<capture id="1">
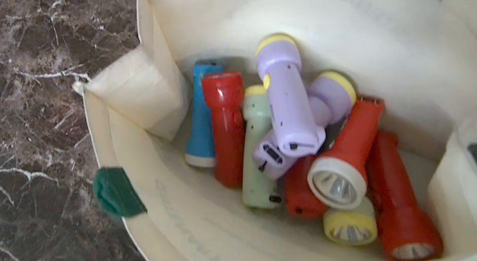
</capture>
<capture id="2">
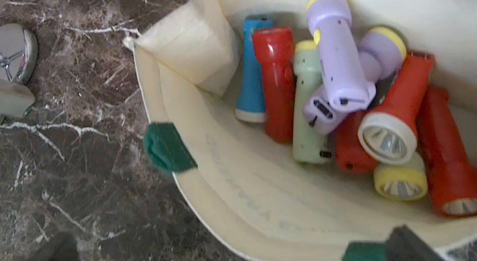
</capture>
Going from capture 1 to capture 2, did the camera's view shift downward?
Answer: yes
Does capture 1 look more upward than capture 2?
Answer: yes
